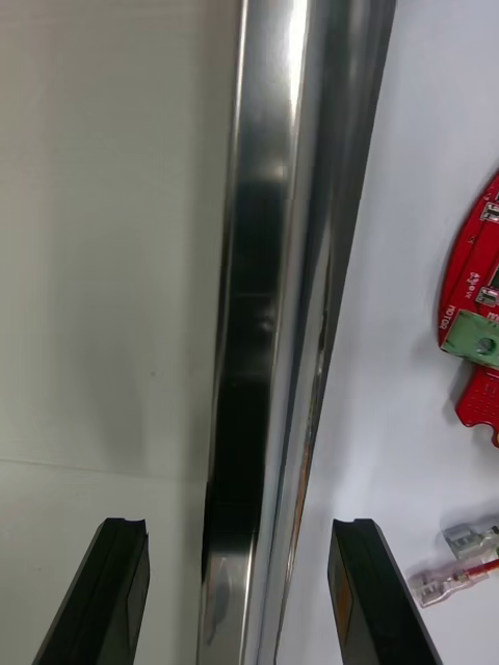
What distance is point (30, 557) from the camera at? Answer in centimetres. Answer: 13.0 centimetres
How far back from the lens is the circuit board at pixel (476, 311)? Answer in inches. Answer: 3.8 inches
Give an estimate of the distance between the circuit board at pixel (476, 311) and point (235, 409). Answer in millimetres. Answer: 62 millimetres
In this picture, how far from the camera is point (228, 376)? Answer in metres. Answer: 0.074 metres
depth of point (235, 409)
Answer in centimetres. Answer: 7.6 centimetres
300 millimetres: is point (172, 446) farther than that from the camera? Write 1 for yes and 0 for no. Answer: 0
